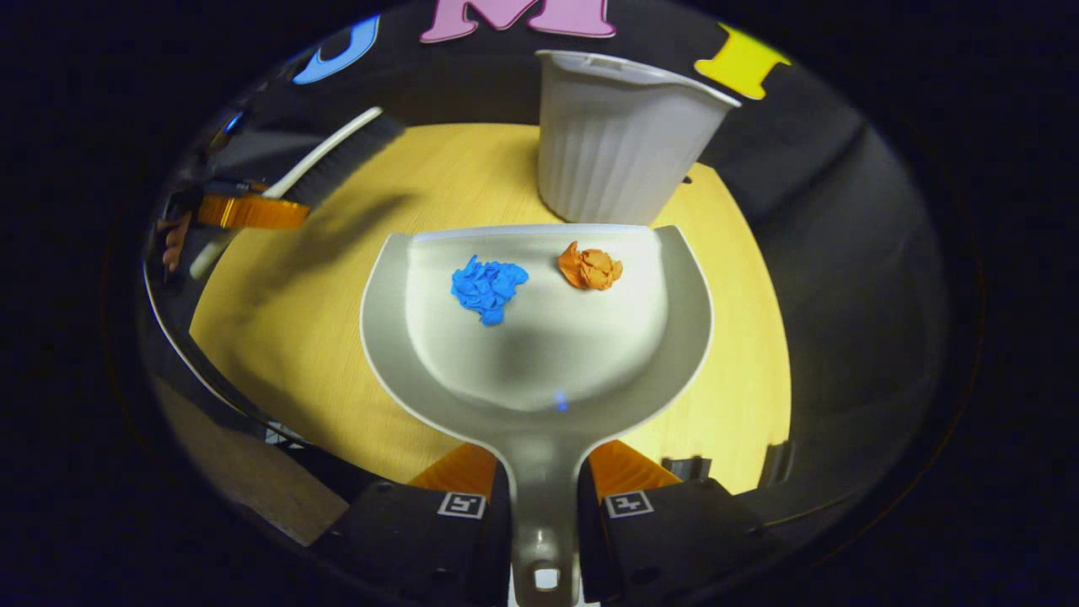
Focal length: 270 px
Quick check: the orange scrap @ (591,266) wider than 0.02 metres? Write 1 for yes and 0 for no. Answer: 1
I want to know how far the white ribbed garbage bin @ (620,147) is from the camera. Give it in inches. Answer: 7
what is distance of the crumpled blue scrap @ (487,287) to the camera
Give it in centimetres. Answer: 18
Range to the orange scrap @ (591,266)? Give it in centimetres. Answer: 17
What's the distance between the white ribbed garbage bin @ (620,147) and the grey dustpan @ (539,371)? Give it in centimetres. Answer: 22
